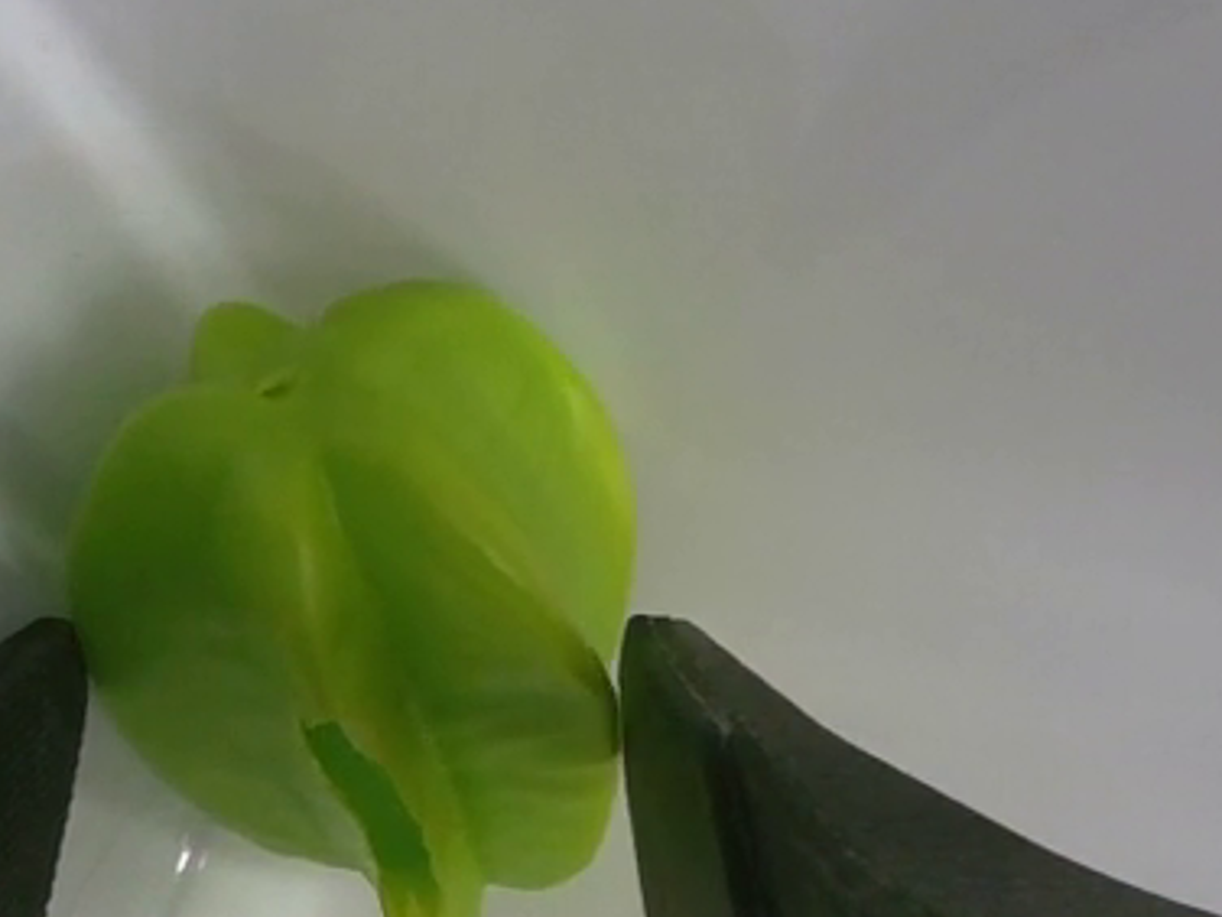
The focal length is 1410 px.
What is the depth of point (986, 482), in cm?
15.9
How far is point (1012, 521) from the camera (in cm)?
16.0
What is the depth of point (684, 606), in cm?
17.8
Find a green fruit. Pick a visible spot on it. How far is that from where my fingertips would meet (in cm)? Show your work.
Where the fingertips would meet: at (346, 645), depth ≈ 14.9 cm
Green fruit: at (349, 547), depth ≈ 12.8 cm
Ahead = object depth − fingertip depth = 12.8 − 14.9 = -2.1 cm
Right of the fingertips ≈ 0.1 cm
Down from the fingertips ≈ -1.1 cm
Total distance = √(ahead² + right² + down²) = √((-2.1)² + 0.1² + (-1.1)²) = 2.4 cm
